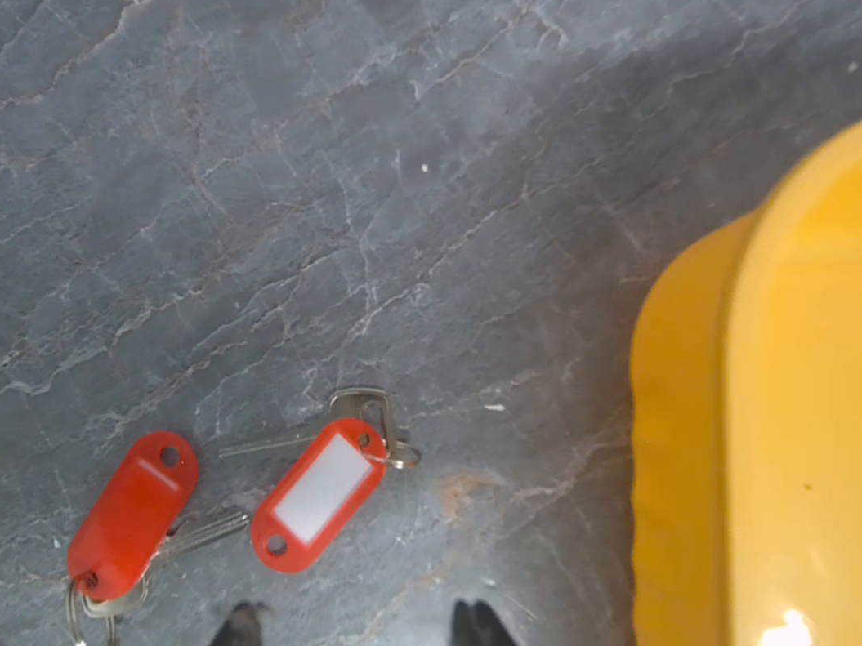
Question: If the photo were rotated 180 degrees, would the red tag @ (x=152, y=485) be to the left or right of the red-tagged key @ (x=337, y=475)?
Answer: right

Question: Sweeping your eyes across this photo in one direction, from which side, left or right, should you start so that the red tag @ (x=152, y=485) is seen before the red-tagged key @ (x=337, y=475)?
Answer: left

